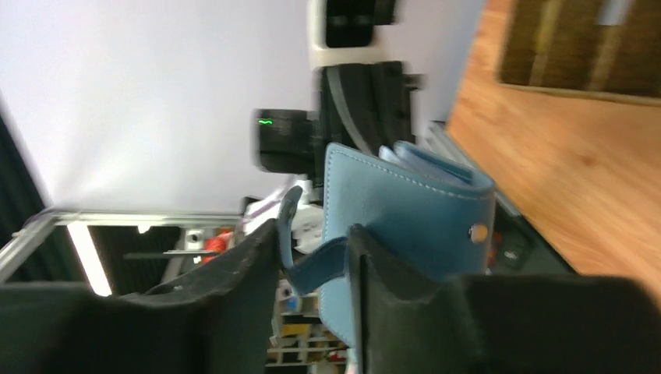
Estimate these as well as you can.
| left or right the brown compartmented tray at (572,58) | right |
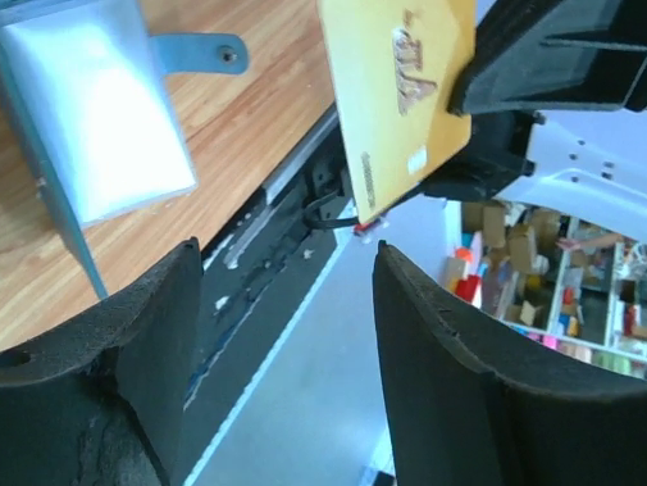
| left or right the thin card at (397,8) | right |
